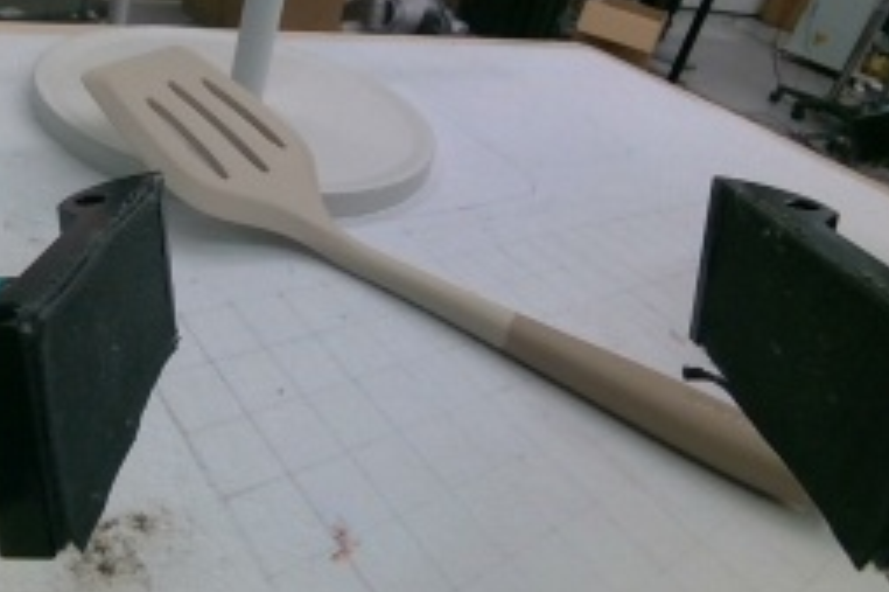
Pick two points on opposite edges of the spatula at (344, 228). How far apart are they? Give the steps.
Actual span ≈ 27.9 cm
Opposite edges: (99, 67), (698, 462)
Span in the image = √((698 − 99)² + (462 − 67)²) = 718 px
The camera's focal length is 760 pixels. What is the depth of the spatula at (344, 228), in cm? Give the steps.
Depth = focal length × actual span / span in the image = 760 × 27.9 / 718 = 29.5 cm
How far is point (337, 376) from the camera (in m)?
0.25
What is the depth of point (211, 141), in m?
0.32
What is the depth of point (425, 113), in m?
0.48
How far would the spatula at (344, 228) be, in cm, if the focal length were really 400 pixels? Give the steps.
Depth = focal length × actual span / span in the image = 400 × 27.9 / 718 = 15.5 cm
